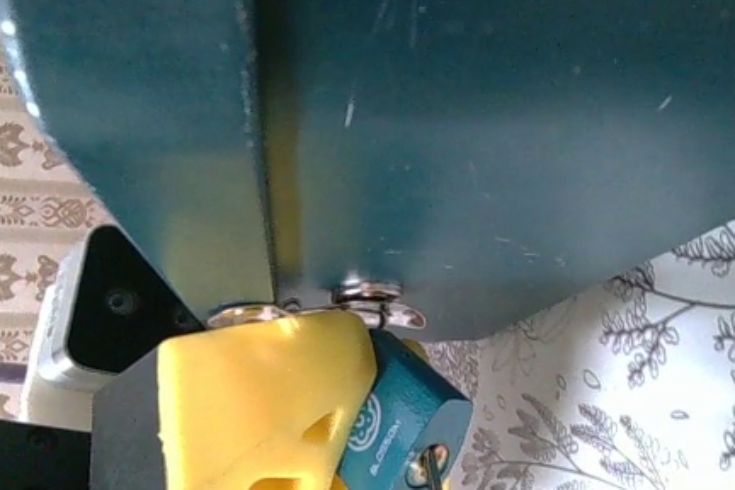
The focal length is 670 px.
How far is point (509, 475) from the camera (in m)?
0.19
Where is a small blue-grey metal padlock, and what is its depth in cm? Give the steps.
Location: (415, 410)
Opposite edges: (356, 423), (457, 447)
Size in pixels = √((457 - 356)² + (447 - 423)²) = 104 px
True size ≈ 1.7 cm
Depth = focal length × true size / size in pixels = 670 × 1.7 / 104 = 11.0 cm
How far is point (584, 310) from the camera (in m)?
0.15
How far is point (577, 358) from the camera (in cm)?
15.6
